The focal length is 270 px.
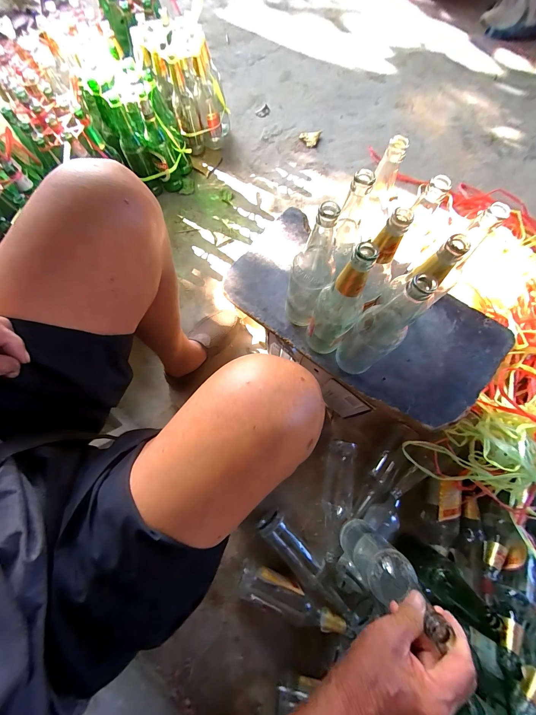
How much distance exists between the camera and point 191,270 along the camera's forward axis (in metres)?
0.854

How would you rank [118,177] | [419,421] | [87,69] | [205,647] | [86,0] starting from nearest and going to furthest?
[118,177] < [419,421] < [205,647] < [87,69] < [86,0]

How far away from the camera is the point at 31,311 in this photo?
11.78 inches

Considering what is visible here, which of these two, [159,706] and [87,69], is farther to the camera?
[87,69]

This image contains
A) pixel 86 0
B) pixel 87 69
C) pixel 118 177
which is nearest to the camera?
pixel 118 177

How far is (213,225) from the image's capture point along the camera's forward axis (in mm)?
911

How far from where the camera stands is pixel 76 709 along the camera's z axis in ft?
0.876

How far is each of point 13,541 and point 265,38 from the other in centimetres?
190.4

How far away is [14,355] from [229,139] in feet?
3.643

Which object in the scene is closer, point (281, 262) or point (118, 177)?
point (118, 177)

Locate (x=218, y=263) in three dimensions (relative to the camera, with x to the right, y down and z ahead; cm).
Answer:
(-15.7, -29.6, 86.7)

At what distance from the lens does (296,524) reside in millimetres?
678

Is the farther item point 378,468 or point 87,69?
point 87,69

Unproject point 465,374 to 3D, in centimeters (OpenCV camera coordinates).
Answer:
(38.9, 3.3, 54.0)

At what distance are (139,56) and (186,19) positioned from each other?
21.8 centimetres

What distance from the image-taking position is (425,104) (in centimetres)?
115.8

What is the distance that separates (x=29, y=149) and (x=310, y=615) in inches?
52.87

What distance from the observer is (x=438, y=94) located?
3.886 feet

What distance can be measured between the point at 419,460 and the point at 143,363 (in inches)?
29.08

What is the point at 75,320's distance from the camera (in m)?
0.329

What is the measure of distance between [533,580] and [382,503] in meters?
0.356

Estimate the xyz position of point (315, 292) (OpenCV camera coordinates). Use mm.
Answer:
(74, -101, 427)

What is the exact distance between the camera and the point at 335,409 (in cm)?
71.0
